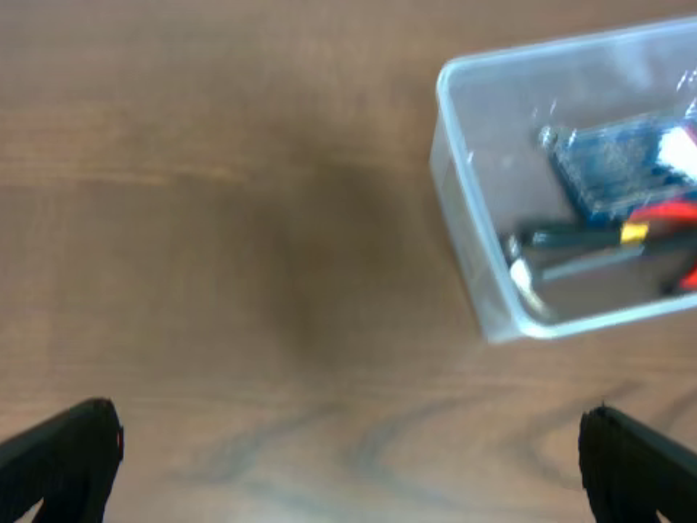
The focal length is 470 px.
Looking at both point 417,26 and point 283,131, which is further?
point 417,26

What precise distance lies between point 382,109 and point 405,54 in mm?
63

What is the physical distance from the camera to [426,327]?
34.9cm

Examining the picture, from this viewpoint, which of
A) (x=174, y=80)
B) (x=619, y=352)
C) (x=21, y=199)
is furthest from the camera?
(x=174, y=80)

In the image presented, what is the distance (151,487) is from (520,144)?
382 mm

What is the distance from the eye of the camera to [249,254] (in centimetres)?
36.4

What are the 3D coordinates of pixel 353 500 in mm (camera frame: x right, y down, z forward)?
(3, 159, 311)

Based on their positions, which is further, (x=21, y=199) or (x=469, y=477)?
(x=21, y=199)

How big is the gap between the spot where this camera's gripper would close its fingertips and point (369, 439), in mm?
245

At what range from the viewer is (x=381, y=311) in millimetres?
352

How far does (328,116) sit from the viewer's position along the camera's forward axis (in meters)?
0.404

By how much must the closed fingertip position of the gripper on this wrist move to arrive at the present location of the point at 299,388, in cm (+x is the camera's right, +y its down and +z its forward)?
(-3.4, 5.6, 23.8)

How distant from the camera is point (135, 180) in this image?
1.256 feet

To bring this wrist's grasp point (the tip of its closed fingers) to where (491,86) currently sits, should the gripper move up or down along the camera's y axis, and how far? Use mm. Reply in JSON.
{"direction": "up", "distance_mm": 158}

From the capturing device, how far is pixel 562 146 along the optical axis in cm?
38.2

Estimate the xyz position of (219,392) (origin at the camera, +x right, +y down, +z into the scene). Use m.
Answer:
(-0.090, 0.092, 0.332)

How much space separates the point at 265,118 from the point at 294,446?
26.4 cm

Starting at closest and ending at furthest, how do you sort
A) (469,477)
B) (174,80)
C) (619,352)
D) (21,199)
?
1. (469,477)
2. (619,352)
3. (21,199)
4. (174,80)

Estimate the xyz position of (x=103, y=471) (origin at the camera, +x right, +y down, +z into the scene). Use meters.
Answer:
(-0.048, 0.041, 0.091)

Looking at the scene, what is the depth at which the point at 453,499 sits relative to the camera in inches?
12.30

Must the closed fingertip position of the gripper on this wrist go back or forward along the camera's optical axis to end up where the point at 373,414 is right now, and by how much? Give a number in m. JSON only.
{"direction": "forward", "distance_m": 0.234}

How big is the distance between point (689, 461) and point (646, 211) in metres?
0.352

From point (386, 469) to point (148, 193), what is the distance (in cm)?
27.7

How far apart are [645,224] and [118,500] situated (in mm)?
428

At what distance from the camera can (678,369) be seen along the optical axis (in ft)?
1.119

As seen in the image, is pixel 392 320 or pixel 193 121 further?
pixel 193 121

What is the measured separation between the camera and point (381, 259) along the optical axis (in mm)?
365
